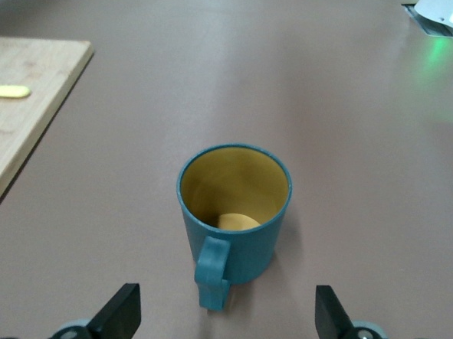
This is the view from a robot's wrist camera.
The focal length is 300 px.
- If the end effector travels 0.95 cm straight along where it's pointed, does it stop short of the handle @ [213, 286]? Reply YES or NO.
- YES.
- If the end effector travels 4 cm straight along where it's pointed, does it stop short of the cup @ [234, 186]? Reply YES or NO.
- YES.
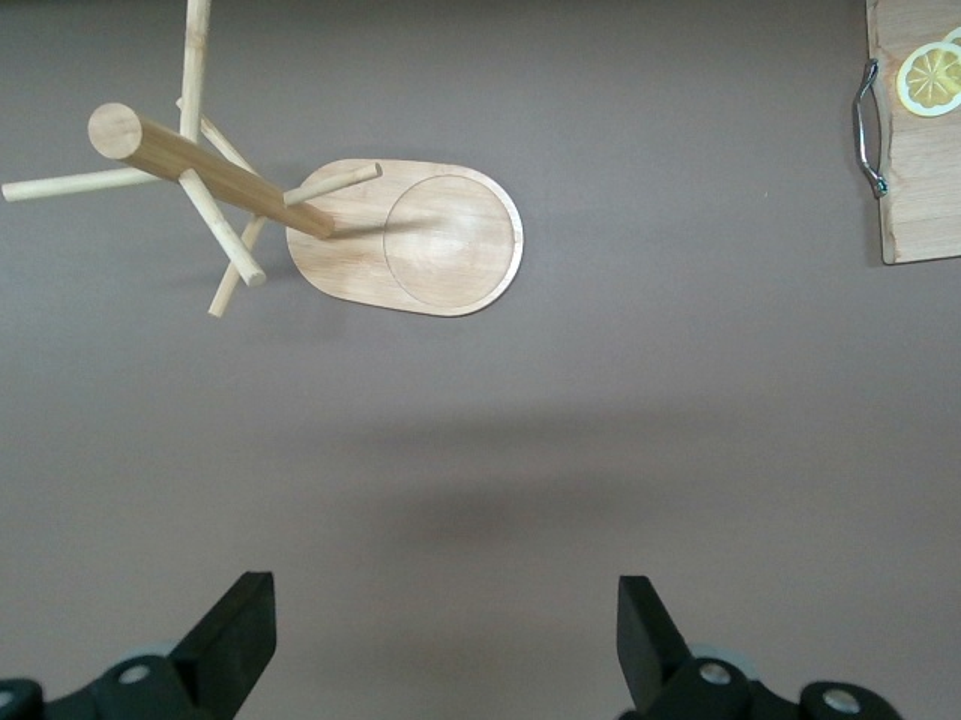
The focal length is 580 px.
- If the end effector travels 4.7 cm straight along where it's pointed, does it stop short of the post @ [128, 138]? Reply YES or NO.
- YES.
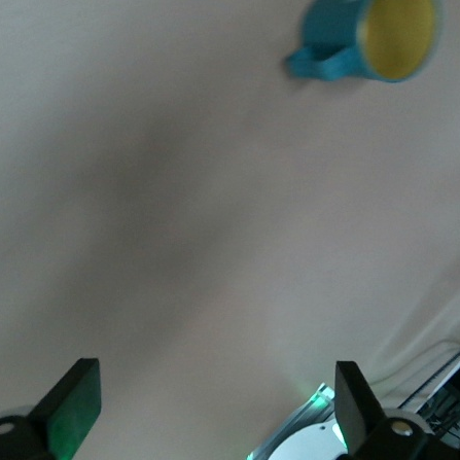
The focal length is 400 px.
- If the end effector travels 30 cm straight along where it's pointed, does it stop short of the cup @ [390, 37]? Reply YES or NO.
- NO.
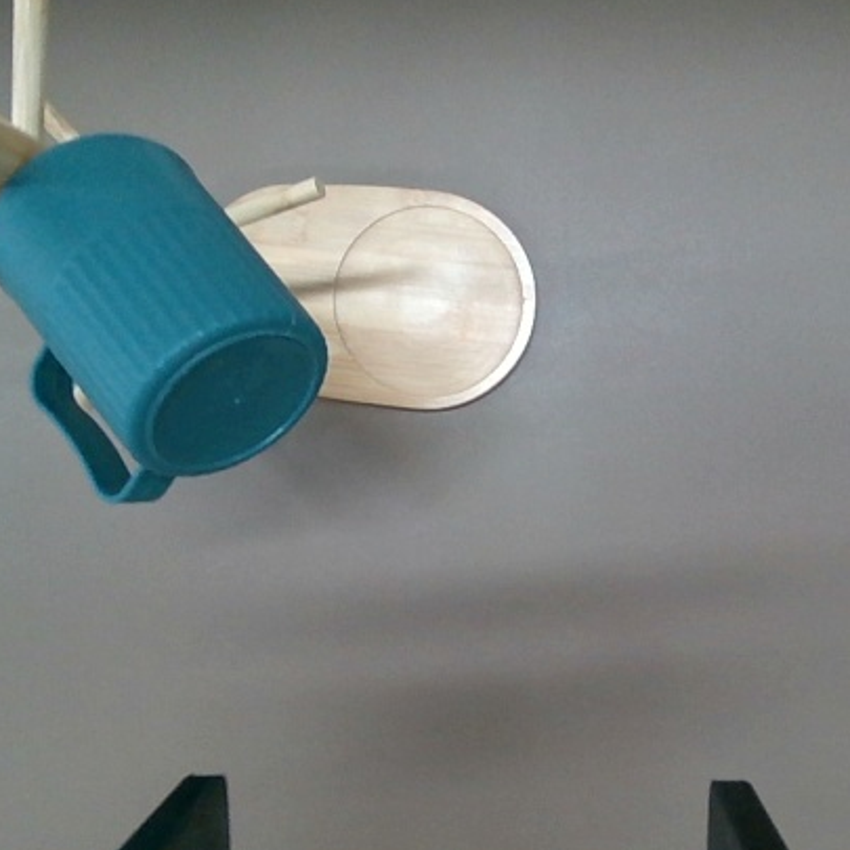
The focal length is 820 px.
- If the end effector travels 19 cm straight along where it's pointed, does it stop short of the dark teal cup @ [154, 305]? Reply YES or NO.
- NO.
